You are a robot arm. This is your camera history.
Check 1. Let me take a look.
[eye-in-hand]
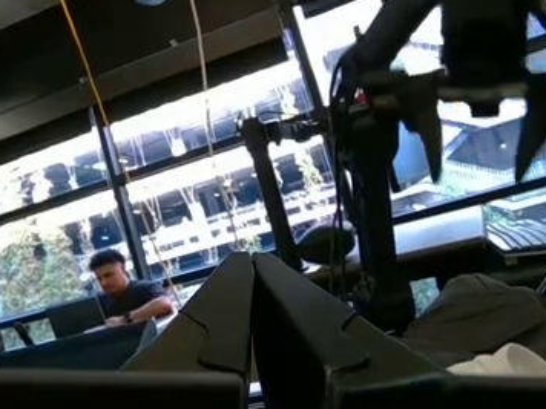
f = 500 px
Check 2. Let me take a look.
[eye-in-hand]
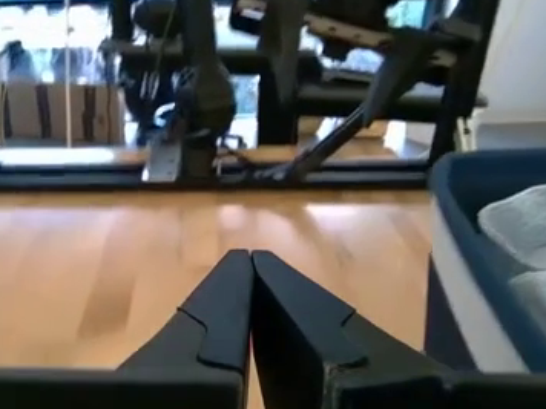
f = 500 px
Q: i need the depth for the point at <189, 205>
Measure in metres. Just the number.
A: 0.70
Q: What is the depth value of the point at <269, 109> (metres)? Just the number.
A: 1.05
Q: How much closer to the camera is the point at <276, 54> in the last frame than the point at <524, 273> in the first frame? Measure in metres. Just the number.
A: 0.70
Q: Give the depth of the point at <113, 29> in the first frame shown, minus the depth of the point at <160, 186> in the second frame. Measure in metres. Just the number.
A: 2.44
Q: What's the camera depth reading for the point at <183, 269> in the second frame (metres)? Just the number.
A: 0.57
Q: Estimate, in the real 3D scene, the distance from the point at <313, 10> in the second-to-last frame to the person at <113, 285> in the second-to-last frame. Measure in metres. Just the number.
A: 2.07
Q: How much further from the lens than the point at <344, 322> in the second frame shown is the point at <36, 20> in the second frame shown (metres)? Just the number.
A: 2.81
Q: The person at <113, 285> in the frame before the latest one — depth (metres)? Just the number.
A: 2.48
